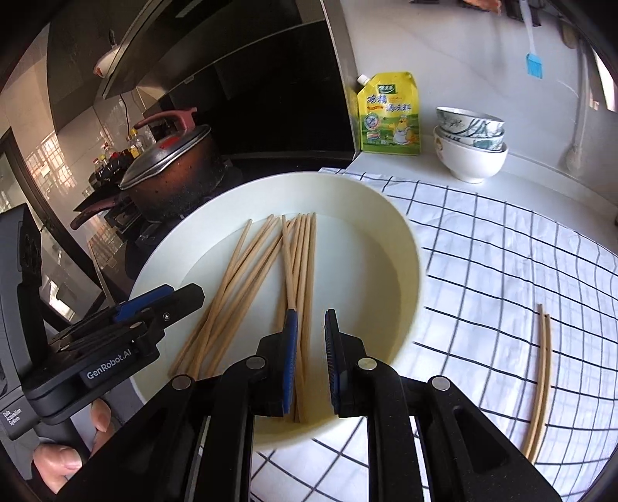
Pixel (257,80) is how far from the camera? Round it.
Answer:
39 cm
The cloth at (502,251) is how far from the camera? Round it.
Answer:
22 cm
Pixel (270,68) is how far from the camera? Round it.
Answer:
36 cm
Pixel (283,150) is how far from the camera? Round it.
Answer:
52 cm
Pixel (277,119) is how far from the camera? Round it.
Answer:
46 cm
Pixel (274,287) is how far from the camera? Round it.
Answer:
24 cm
